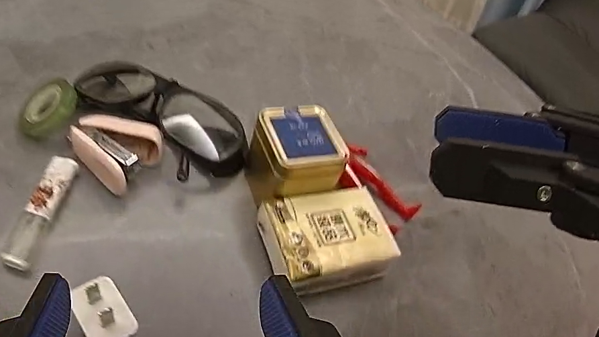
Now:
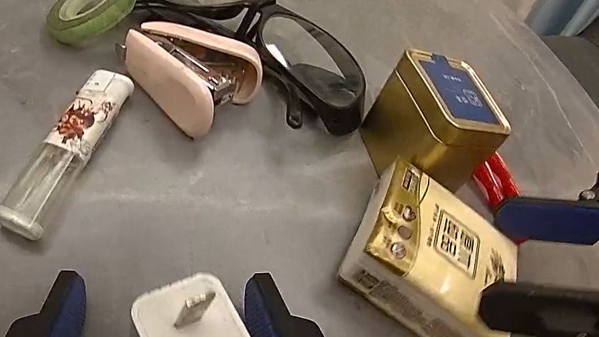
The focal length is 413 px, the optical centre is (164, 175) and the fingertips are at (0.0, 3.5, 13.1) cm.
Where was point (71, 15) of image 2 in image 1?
[34, 116]
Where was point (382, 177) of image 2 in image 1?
[259, 203]
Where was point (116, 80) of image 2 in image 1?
[66, 163]
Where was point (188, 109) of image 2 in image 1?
[110, 179]
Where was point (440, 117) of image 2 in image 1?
[278, 162]
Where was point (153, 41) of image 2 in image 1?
[86, 134]
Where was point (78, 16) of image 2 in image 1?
[38, 117]
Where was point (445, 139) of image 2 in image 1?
[287, 176]
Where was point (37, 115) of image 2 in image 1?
[20, 192]
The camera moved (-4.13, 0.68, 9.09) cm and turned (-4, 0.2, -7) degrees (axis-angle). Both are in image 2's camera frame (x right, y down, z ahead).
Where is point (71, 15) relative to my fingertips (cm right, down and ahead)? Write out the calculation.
Match in image 1: (34, 116)
Lens distortion: too large to triangulate
Estimated depth ~ 19.5 cm
Right of the camera ~ -4.7 cm
Down from the camera ~ -8.1 cm
Offset = (right, down, depth) - fingertips = (-4.7, -8.1, 19.5) - (0.0, 3.5, 13.1) = (-4.7, -11.6, 6.4) cm
Between the fingers? no
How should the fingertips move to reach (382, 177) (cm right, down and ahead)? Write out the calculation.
Match in image 1: (259, 203)
Lens distortion: too large to triangulate
Estimated depth ~ 15.6 cm
Right of the camera ~ 9.1 cm
Down from the camera ~ 0.1 cm
Offset = (right, down, depth) - fingertips = (9.1, 0.1, 15.6) - (0.0, 3.5, 13.1) = (9.1, -3.4, 2.5) cm
Between the fingers? no
